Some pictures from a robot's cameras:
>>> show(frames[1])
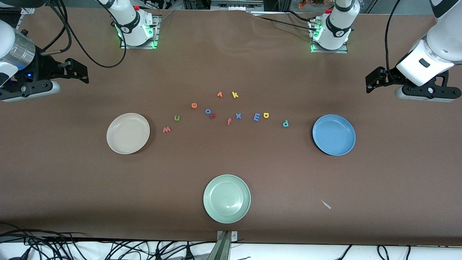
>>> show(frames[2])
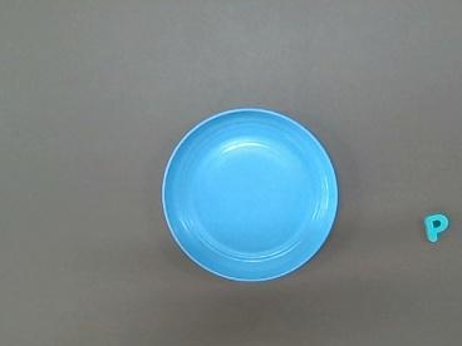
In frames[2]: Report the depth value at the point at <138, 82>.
approximately 0.571 m
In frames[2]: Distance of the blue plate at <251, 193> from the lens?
approximately 0.565 m
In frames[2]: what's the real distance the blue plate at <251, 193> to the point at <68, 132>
approximately 0.226 m
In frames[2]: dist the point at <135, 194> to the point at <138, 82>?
approximately 0.131 m
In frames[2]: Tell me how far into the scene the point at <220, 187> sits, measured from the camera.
approximately 0.567 m
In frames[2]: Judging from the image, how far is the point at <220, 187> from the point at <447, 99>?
approximately 0.280 m
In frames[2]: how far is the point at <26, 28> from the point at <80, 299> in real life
approximately 0.324 m
